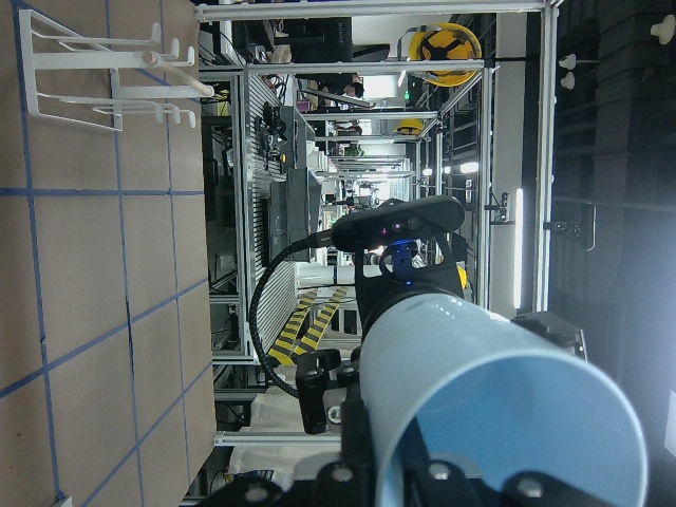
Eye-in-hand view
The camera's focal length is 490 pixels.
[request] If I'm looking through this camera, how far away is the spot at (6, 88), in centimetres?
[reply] It's 59.8 cm away.
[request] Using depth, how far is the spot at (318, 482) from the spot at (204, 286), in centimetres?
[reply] Roughly 129.4 cm in a straight line.
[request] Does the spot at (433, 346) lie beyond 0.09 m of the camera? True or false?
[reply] true
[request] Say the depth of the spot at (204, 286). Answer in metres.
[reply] I'd estimate 1.350 m.
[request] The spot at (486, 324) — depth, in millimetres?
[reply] Around 163 mm.
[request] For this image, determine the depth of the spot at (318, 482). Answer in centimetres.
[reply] That's 11.1 cm.
